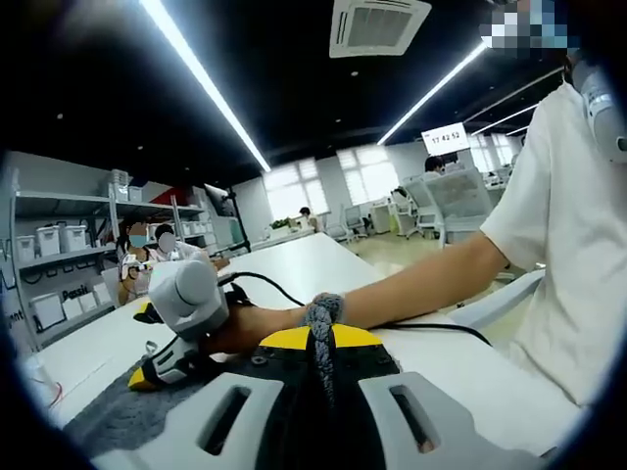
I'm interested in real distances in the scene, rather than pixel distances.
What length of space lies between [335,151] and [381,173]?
140.1cm

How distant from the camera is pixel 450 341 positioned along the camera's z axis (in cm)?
14.7

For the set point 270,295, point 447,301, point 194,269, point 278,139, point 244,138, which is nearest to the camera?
point 194,269

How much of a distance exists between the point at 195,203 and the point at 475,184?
498.5 centimetres

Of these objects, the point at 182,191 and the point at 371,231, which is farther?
the point at 371,231

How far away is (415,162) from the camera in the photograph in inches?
205.15

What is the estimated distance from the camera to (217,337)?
181 millimetres

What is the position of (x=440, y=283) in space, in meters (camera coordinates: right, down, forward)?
(0.144, 0.057, 0.208)

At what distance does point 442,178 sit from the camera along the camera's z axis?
1076 mm

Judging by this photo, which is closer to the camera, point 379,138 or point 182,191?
point 182,191

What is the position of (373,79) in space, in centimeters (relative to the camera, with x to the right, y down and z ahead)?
(82.9, -228.4, 233.5)

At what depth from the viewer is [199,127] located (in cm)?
244.6

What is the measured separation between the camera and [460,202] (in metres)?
1.076

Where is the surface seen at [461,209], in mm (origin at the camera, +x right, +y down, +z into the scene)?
(940, -169, 1103)

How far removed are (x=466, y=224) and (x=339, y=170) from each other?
4609mm

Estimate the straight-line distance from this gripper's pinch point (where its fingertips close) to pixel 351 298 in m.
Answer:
0.108

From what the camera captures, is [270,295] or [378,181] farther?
[378,181]

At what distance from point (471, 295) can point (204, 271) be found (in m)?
0.306

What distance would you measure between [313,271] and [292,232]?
9.633 feet

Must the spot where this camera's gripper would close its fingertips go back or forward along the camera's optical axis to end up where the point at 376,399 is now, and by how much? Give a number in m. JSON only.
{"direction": "back", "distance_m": 0.080}

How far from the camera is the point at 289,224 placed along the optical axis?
3.866 meters

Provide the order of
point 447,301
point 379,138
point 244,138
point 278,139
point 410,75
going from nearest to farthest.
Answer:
1. point 447,301
2. point 410,75
3. point 244,138
4. point 278,139
5. point 379,138

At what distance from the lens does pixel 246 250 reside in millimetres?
2041

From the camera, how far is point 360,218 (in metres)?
5.361

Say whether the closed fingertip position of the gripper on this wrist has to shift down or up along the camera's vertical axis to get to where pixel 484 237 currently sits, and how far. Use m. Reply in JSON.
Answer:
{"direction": "up", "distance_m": 0.047}

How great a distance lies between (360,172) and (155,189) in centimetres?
495.7

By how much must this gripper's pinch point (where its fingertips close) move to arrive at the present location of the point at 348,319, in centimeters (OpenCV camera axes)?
(3.6, 4.2, 8.7)
